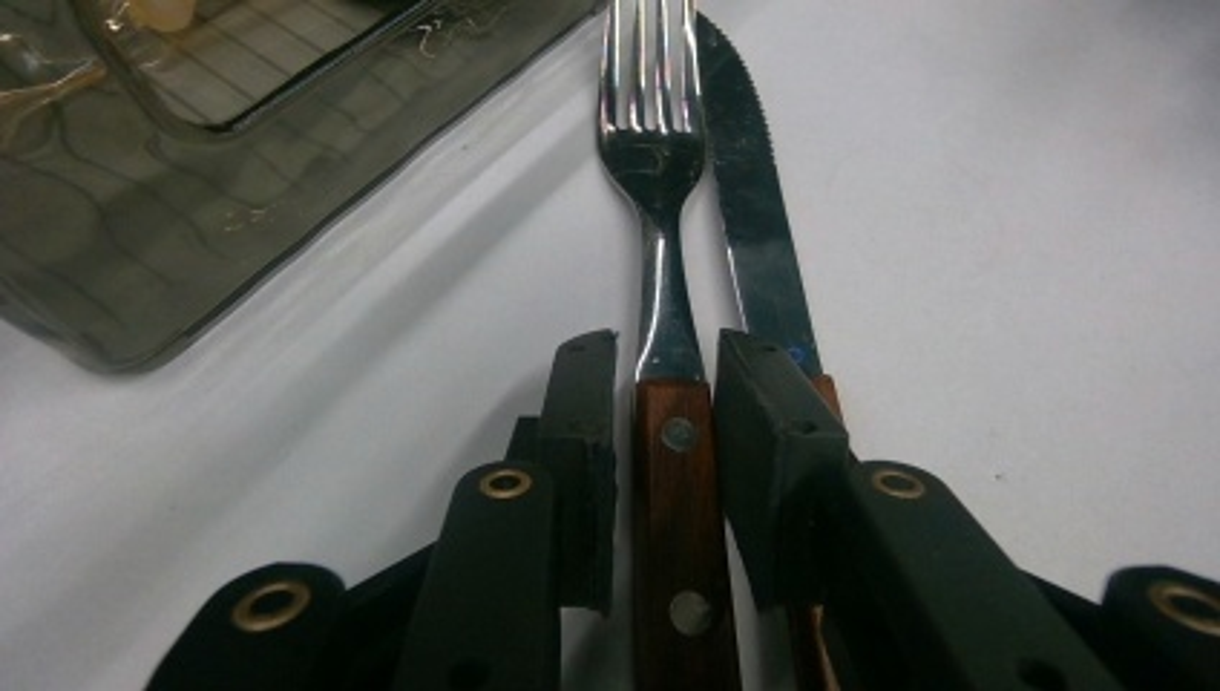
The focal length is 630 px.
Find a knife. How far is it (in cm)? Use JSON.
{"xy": [763, 266], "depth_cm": 12.4}
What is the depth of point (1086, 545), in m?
0.106
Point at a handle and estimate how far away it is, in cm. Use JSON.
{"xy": [683, 646], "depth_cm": 7.5}
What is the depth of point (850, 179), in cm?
14.1
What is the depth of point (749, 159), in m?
0.134
